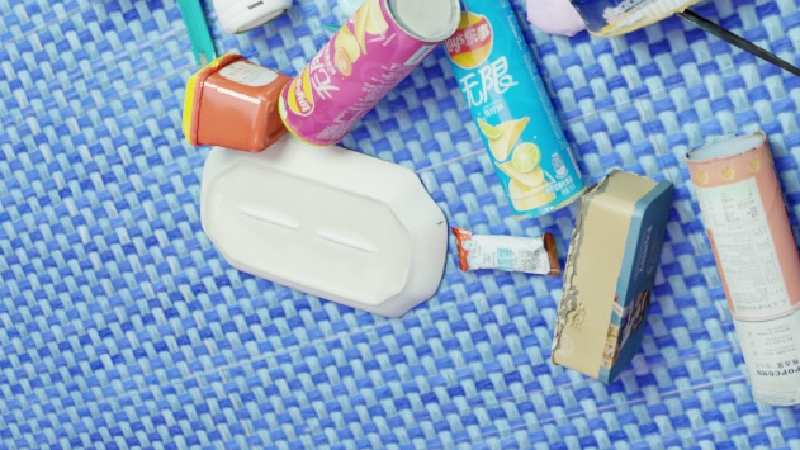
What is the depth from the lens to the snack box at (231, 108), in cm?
106.9
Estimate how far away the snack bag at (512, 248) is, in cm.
105.0
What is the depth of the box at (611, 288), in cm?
98.4
